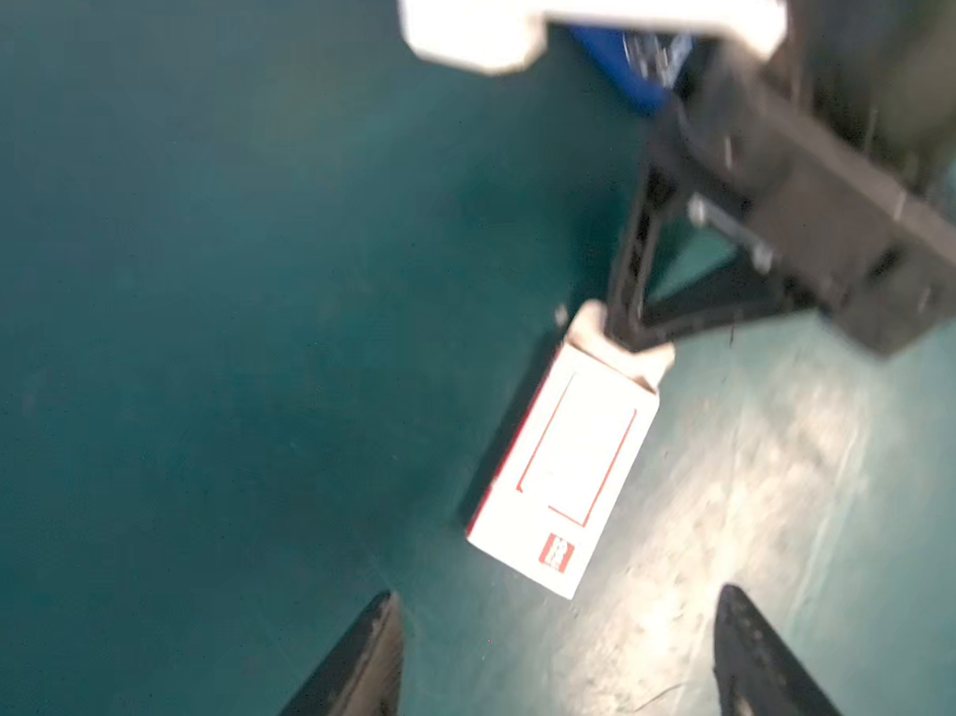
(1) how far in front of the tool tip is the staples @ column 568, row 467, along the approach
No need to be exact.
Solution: 7 centimetres
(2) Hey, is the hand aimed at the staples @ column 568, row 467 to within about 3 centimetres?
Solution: No
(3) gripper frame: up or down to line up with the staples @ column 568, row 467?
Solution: Down
